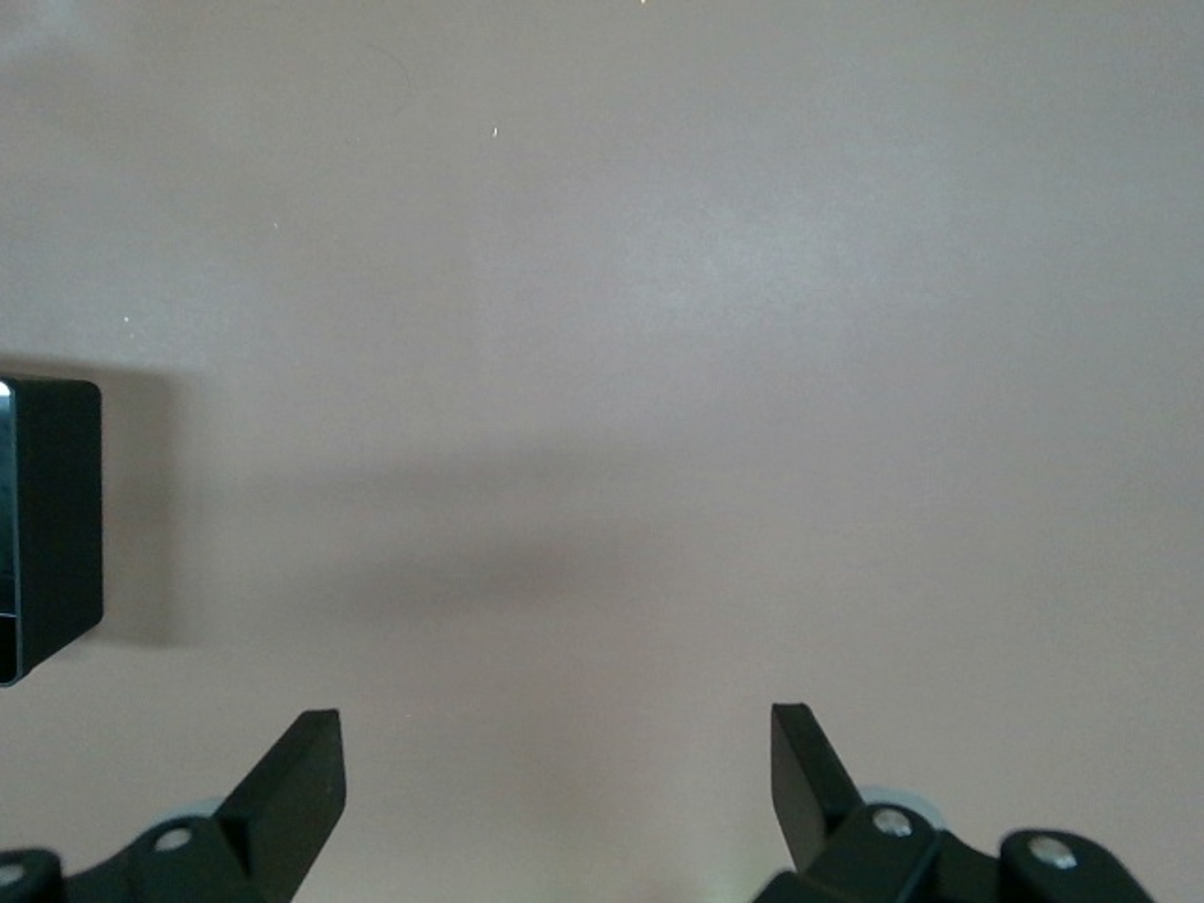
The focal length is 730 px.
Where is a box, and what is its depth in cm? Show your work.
Position in the image: (47, 537)
Edges: (51, 379), (51, 655)
Size in the image = 655 - 379 = 276 px
True size ≈ 22.4 cm
Distance from the camera = focal length × true size / size in the image = 730 × 22.4 / 276 = 59.2 cm
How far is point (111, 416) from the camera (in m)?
0.634
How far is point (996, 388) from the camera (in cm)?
60.7
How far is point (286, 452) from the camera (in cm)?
63.6
